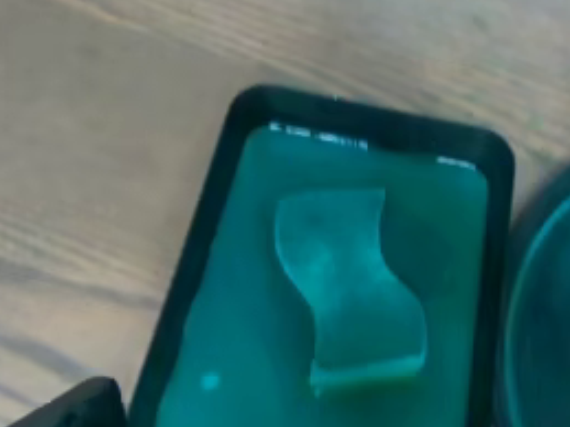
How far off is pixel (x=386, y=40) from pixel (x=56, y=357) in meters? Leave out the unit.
0.314

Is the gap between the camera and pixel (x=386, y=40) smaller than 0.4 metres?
no

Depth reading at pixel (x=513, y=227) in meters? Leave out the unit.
0.466

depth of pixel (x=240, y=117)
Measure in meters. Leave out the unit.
0.497

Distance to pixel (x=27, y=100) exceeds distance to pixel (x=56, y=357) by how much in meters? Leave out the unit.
0.079

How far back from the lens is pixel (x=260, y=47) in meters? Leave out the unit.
0.540

